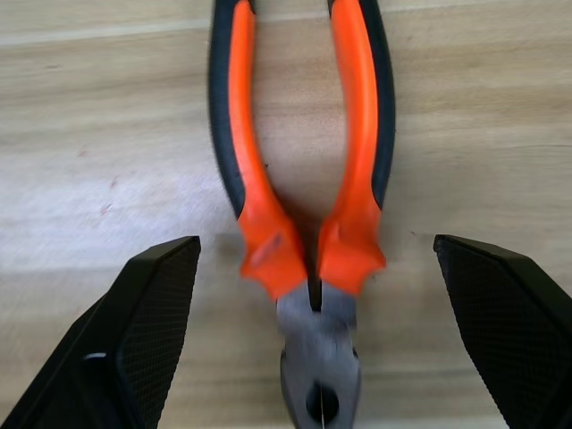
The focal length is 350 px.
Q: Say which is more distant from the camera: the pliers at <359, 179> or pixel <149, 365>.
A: the pliers at <359, 179>
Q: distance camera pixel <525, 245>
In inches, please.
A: Close to 4.5 in.
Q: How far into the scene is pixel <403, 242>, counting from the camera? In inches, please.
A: Its depth is about 4.5 in.
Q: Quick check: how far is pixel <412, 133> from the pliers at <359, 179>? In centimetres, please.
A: 3.1 cm
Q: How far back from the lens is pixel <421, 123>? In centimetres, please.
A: Looks like 11.4 cm.
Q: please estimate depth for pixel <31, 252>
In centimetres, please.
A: Approximately 11.8 cm.
